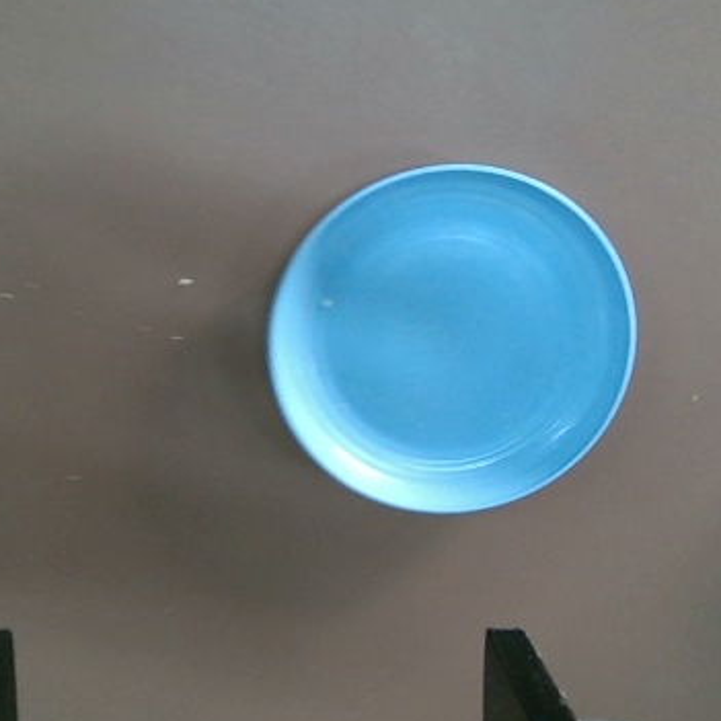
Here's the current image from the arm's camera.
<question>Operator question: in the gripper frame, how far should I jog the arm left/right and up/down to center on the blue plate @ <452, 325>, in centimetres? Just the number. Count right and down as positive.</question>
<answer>[9.4, -4.9]</answer>
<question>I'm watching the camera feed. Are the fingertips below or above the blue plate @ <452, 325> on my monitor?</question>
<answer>below</answer>
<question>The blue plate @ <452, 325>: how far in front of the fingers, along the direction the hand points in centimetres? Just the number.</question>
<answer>28.8</answer>
